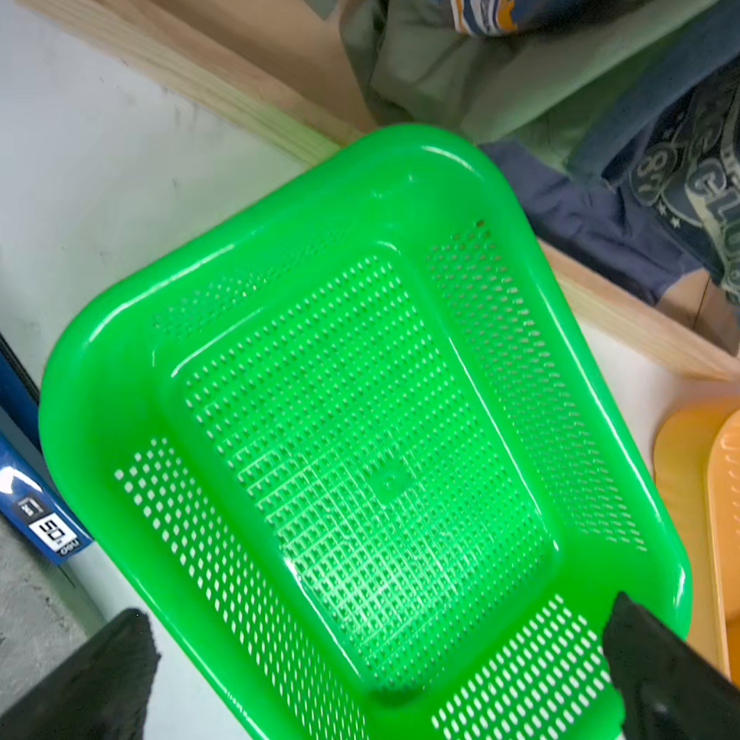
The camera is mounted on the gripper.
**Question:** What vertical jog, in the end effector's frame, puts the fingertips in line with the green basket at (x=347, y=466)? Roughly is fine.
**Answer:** Down 124 mm.

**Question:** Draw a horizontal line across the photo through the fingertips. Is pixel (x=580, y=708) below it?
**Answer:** Yes.

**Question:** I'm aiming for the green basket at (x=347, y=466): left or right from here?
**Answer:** Left.

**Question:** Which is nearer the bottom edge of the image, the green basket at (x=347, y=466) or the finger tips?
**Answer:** The finger tips.

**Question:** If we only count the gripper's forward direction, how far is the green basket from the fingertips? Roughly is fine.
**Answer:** ~209 mm.

